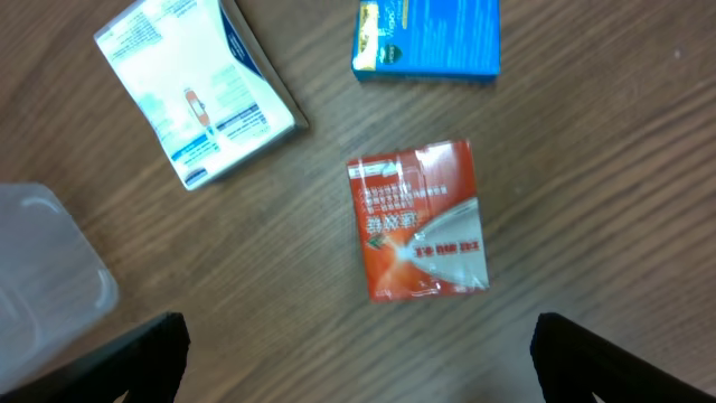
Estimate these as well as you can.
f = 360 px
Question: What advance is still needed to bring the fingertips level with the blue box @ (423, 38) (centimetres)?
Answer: 14.6

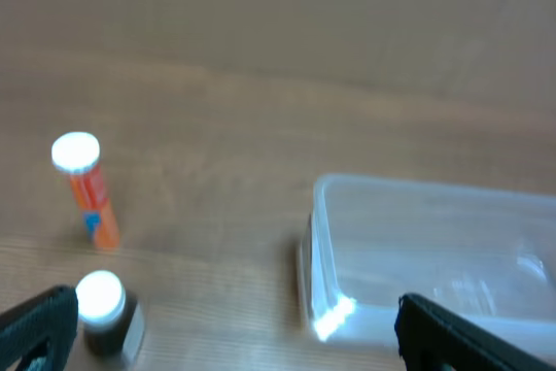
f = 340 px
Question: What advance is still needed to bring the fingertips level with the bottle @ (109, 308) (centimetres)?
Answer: 8.3

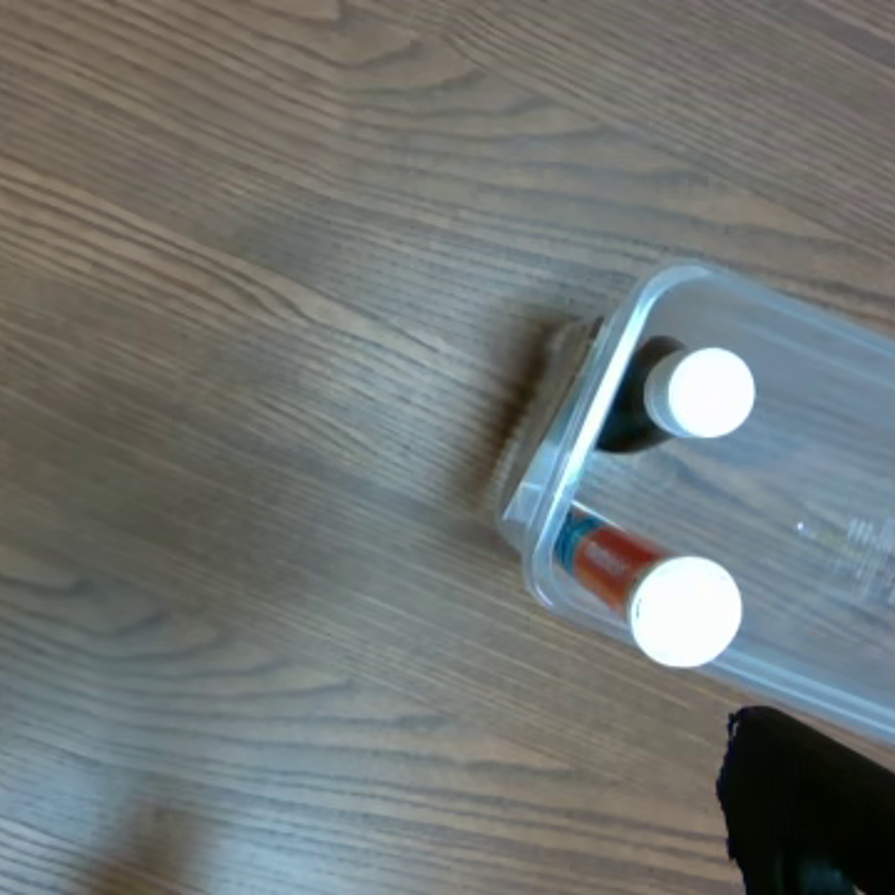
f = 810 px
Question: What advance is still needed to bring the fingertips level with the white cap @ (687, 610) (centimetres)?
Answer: 12.5

